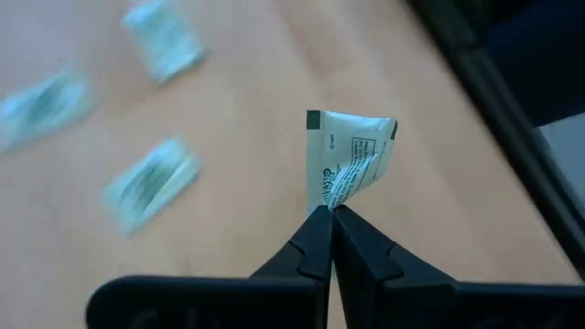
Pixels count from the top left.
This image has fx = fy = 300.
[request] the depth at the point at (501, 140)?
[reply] 8.2 inches from the camera.
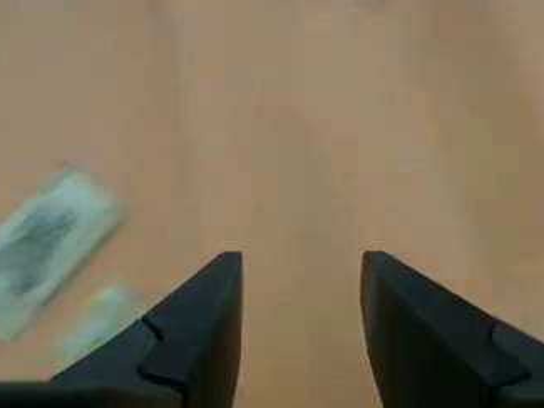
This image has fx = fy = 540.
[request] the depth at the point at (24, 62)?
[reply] 8.8 inches from the camera.
